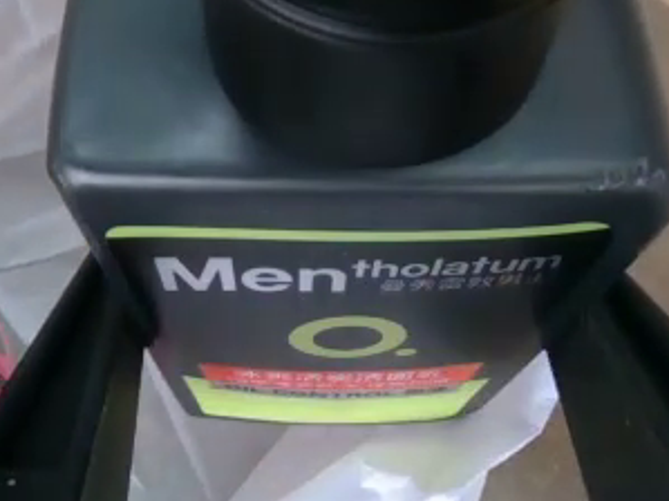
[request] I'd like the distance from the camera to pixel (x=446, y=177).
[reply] Roughly 7.2 centimeters.
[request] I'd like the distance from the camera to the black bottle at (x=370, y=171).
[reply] Roughly 7.2 centimeters.
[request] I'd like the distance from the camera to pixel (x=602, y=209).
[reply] Roughly 7.6 centimeters.
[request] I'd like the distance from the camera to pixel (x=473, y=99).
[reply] Roughly 6.5 centimeters.
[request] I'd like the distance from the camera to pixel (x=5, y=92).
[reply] Roughly 23.4 centimeters.
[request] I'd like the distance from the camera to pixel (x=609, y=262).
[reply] Roughly 8.8 centimeters.
